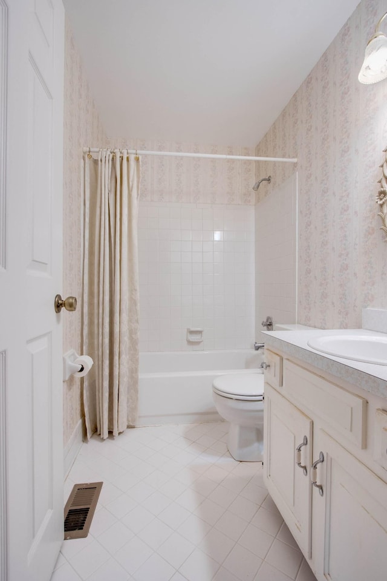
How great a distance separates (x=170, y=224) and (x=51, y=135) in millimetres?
1854

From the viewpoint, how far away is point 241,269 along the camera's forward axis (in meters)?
2.83

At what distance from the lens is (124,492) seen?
135 cm

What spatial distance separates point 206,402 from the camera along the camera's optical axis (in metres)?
2.04

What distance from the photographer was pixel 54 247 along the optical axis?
90cm

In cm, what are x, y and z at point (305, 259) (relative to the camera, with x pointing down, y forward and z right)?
(-21, 186, 76)

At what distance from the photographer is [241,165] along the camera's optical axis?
281 cm

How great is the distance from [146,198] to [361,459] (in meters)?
2.57

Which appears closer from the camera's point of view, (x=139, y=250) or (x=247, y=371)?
(x=247, y=371)

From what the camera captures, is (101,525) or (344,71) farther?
(344,71)

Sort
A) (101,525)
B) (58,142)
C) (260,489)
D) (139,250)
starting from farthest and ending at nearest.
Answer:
(139,250) → (260,489) → (101,525) → (58,142)

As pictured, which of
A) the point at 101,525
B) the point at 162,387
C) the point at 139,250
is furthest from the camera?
the point at 139,250

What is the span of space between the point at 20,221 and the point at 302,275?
171cm

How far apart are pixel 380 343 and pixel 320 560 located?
2.27 ft

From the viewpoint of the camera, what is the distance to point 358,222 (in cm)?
135

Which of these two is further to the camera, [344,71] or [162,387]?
[162,387]

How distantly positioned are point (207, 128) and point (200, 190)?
543mm

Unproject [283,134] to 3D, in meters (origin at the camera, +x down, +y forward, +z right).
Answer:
(-1.23, 2.16, 0.71)

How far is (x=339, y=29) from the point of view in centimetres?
148

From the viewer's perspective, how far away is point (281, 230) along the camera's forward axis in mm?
2230

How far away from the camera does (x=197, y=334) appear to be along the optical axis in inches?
107

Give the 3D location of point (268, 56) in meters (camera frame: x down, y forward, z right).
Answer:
(-1.41, 1.66, 0.45)

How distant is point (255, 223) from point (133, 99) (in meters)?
1.53
